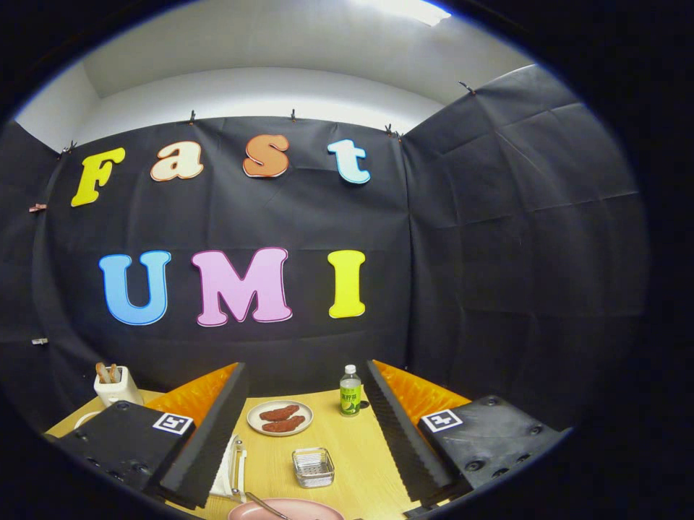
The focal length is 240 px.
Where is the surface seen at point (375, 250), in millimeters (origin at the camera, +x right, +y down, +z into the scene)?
(122, -48, 1001)

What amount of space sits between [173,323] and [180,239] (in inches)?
13.87

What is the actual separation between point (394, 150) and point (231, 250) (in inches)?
38.77

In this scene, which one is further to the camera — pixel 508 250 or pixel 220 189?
pixel 220 189

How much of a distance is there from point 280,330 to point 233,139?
923 mm

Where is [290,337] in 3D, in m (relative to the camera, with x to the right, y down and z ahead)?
(-0.198, 0.327, 0.805)

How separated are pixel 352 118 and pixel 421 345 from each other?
137.8 cm

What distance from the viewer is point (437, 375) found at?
0.876 meters

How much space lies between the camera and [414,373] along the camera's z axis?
0.990 metres

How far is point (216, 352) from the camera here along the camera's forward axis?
68.2 centimetres

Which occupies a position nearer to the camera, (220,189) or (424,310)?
(220,189)

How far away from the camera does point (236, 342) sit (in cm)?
72.0

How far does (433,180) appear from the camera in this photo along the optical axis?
0.956 m

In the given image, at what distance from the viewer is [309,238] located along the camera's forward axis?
0.889 metres

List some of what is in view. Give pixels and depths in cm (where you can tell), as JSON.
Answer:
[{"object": "transparent plastic bottle", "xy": [349, 390]}, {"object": "glossy pink plate", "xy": [304, 512]}, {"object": "table", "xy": [340, 462]}, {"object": "glazed grey dish", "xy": [280, 432], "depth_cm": 44.9}, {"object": "shiny metal spoon", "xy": [264, 505]}]

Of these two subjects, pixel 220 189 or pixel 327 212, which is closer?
pixel 220 189

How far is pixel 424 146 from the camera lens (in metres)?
0.968

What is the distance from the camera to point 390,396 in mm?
93
